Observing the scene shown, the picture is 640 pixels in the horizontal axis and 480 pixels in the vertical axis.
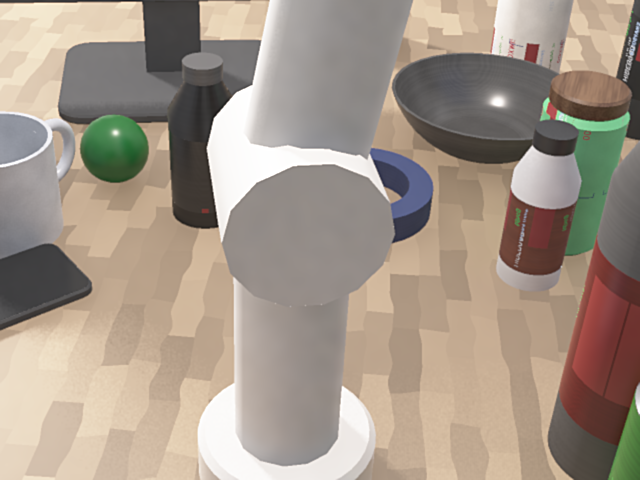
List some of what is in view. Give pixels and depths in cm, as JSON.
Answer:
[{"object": "mug", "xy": [31, 180], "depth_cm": 70.8}, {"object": "bottle", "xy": [194, 137], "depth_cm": 72.9}]

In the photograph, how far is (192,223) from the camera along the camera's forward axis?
2.541 feet

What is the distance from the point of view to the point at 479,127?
36.56 inches

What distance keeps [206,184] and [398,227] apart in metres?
0.153

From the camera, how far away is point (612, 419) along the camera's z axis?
0.539m

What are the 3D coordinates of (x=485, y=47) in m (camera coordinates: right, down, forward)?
(0.185, -0.216, 1.095)

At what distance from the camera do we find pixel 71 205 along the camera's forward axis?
31.31 inches

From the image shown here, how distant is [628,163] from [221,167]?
0.204 metres

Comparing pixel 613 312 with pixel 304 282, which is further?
pixel 613 312

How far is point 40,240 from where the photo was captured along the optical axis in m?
0.738

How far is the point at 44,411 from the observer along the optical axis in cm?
60.5

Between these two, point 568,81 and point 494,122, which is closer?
point 568,81

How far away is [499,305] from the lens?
71.2 centimetres

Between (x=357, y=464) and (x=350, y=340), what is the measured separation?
0.148m

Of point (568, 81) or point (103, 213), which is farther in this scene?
point (103, 213)

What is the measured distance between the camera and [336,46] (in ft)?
1.295

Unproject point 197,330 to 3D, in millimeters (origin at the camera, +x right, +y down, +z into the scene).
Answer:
(-84, 62, 674)

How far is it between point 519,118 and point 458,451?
437 millimetres
